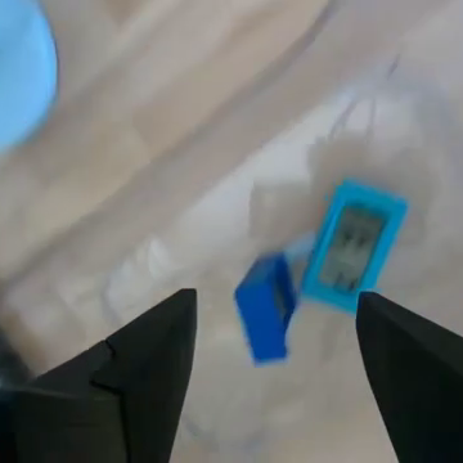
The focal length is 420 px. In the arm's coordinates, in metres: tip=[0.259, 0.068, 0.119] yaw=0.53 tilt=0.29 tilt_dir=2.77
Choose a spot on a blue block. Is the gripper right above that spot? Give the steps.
Blue block: pixel (265, 295)
Where the gripper would land: (296, 241)
Error right in the image ≈ -0.010 m
Error up in the image ≈ -0.015 m
Image right, in the arm's axes = (cos(yaw), sin(yaw)) = (cos(0.53), sin(0.53)) = (0.863, 0.506)
Image up, in the arm's axes = (-sin(yaw), cos(yaw)) = (-0.506, 0.863)
Move = error right × image right + error up × image up = -0.010 × (0.863, 0.506) + (-0.015) × (-0.506, 0.863) = (-0.001, -0.018) m
Goal = tip + move = (0.259, 0.068) + (-0.001, -0.018) = (0.258, 0.050) m
Length of the move = √((-0.001)² + (-0.018)²) = 0.018 m
Lined up (within 0.02 m)? 0.018 < 0.02, so yes
